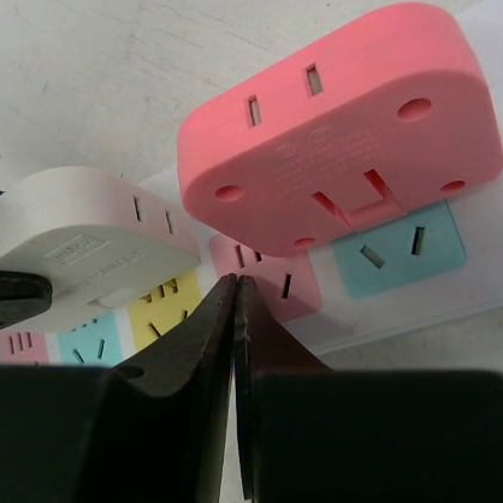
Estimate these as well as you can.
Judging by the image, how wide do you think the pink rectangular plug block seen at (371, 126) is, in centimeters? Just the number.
6.1
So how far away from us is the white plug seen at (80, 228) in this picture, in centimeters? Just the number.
10.5
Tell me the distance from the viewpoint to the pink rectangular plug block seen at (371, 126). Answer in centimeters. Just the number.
8.8
